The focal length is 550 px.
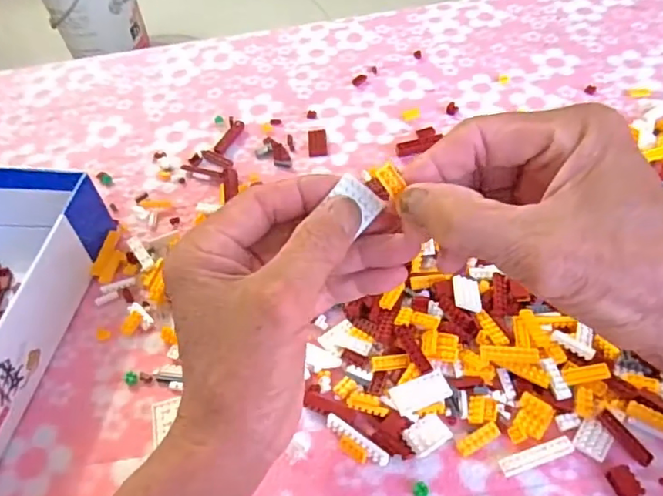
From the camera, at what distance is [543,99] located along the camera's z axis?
49.7cm

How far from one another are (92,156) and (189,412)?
13.99 inches

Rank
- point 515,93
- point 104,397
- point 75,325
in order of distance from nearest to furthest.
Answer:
point 104,397
point 75,325
point 515,93

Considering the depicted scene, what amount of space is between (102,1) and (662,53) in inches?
71.08

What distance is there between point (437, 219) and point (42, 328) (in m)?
0.266

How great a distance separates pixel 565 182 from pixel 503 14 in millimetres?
461

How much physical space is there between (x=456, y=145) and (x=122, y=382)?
0.819 ft

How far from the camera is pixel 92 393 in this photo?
1.116 ft

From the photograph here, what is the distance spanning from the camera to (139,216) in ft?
1.447

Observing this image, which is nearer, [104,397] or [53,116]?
[104,397]

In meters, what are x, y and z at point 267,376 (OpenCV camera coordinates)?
(-0.025, 0.050, 0.214)

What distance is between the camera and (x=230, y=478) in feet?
0.717

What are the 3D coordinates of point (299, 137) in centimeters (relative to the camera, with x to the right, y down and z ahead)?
(-2.9, -9.9, 49.3)

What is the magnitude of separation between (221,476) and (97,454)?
14.1 cm

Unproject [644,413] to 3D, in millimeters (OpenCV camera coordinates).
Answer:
(167, 88, 294)

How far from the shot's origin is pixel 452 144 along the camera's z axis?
0.233 m

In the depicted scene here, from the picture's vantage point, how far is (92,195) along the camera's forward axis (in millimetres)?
396

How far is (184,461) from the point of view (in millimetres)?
212

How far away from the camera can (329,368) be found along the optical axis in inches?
13.09

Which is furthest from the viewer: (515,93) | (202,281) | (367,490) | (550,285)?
(515,93)

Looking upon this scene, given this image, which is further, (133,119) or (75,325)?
(133,119)

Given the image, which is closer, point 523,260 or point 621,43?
point 523,260

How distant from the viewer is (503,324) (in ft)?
1.087
